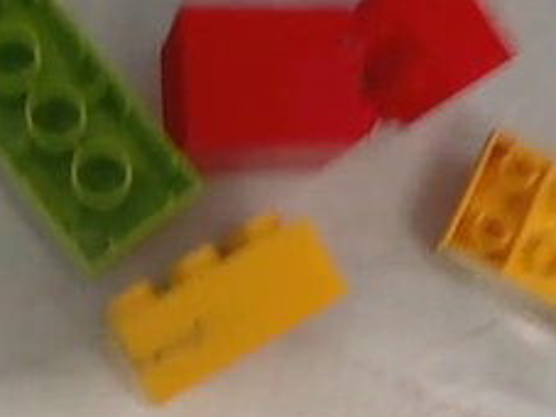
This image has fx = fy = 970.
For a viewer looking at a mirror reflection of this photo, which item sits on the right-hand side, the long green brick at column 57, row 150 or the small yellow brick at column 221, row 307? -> The long green brick
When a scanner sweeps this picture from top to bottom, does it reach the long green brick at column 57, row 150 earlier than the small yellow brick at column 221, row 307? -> Yes
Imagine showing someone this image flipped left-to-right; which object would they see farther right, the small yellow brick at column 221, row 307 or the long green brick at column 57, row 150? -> The long green brick
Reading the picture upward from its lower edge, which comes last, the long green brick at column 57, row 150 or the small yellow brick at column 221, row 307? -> The long green brick
